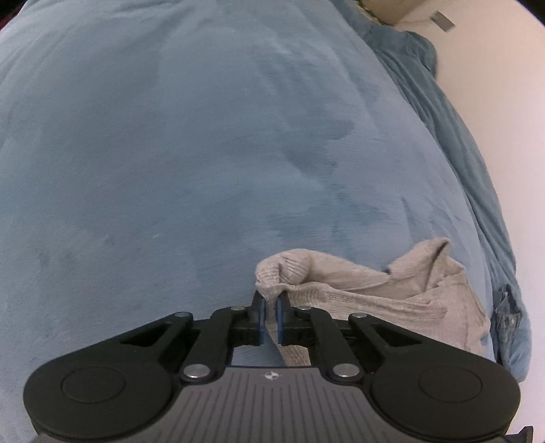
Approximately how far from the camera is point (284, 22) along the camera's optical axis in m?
0.321

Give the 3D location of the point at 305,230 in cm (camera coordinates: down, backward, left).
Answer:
(-0.1, -21.0, -2.6)

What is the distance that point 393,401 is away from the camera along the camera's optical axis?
4.4 cm

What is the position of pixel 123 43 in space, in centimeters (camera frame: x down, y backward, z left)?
(-18.6, -16.7, 15.0)

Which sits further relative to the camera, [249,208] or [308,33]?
[308,33]

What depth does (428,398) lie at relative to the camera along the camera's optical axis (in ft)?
0.138

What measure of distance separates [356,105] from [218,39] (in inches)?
7.93

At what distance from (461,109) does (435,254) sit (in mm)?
978

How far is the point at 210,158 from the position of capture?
0.608 ft

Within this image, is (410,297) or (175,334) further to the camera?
(410,297)

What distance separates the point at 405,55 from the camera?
0.742m

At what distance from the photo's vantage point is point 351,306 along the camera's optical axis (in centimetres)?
18.2

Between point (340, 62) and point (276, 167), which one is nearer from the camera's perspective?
point (276, 167)

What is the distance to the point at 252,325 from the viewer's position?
9.3 cm

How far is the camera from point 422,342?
67mm

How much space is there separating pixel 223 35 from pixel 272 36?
0.083 m

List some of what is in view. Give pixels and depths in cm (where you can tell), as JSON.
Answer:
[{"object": "denim scrap", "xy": [508, 310]}, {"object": "garment", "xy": [375, 290], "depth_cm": 20.9}, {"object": "blanket", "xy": [170, 153], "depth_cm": 16.9}, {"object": "cream floor", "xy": [511, 136]}]

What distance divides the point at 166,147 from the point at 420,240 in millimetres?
298
